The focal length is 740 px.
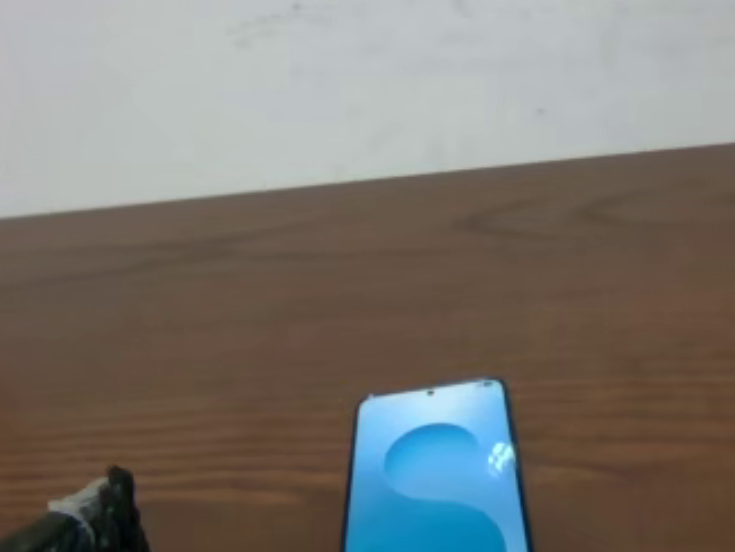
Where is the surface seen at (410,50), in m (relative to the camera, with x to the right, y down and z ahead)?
(0.035, -0.175, 0.574)

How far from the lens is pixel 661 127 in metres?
0.568

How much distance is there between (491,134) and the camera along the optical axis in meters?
0.596

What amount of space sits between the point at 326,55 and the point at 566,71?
0.617ft

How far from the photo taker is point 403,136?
61.0cm

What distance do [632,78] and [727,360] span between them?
287 mm

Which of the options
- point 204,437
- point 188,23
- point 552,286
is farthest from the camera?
point 188,23

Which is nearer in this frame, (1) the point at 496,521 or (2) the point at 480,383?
(1) the point at 496,521

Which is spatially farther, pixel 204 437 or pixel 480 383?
pixel 204 437

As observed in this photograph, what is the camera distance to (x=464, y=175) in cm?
60.7

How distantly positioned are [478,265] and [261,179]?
0.248 meters

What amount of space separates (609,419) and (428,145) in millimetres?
334

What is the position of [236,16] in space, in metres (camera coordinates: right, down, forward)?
(-0.098, -0.199, 0.588)

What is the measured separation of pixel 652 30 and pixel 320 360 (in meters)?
0.354

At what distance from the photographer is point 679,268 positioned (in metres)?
0.428

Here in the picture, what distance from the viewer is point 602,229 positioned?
0.485 meters

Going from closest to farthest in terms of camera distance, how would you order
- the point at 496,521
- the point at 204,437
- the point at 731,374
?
the point at 496,521 → the point at 731,374 → the point at 204,437

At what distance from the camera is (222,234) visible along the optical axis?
1.967 ft

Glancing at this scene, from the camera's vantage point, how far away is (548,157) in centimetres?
59.6

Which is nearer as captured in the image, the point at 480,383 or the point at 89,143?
the point at 480,383

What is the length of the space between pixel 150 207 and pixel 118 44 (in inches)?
5.36

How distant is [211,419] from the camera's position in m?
0.400

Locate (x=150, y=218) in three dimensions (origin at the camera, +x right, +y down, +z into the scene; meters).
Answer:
(-0.178, -0.048, 0.654)
